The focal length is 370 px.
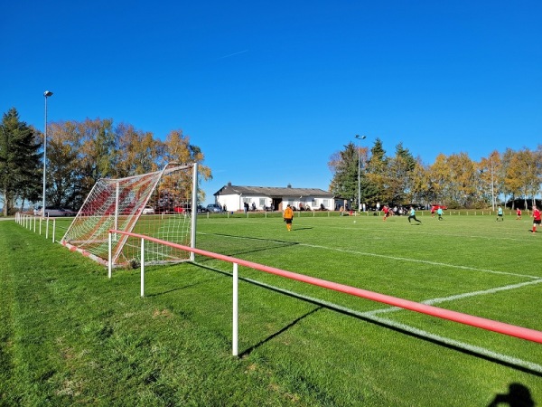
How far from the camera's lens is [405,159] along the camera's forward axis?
238 ft

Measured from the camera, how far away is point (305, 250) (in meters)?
12.4

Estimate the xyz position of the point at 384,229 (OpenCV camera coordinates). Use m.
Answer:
(7.66, 1.74, 24.77)

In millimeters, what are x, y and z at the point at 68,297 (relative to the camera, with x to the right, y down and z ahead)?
(-3530, 1627, 6379)

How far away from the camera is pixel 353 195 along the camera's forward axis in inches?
2825

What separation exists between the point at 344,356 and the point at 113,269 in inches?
261

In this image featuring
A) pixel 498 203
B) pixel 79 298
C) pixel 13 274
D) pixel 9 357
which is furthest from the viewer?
pixel 498 203

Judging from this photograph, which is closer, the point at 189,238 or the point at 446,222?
the point at 189,238

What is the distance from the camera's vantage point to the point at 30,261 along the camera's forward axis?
1007 centimetres

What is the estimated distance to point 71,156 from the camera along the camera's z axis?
52.7 meters

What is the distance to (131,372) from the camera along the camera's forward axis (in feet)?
11.8

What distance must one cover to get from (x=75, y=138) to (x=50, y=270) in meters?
52.6

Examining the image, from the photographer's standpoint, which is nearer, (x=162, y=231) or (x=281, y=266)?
(x=281, y=266)

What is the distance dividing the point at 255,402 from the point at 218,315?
242 cm

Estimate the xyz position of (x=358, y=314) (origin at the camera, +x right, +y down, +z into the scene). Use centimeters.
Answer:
(127, 161, 534)

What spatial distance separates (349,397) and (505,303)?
4.25m

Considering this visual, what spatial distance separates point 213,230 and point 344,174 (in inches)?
2307

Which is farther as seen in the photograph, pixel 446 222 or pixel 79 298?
pixel 446 222

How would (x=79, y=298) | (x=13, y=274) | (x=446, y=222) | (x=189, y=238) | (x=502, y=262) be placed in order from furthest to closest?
(x=446, y=222) → (x=189, y=238) → (x=502, y=262) → (x=13, y=274) → (x=79, y=298)

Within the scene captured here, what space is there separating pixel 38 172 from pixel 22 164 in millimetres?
2381

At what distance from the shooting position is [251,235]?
1927 cm

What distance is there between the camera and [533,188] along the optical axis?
6919 cm

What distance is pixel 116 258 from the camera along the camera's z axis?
29.5 feet
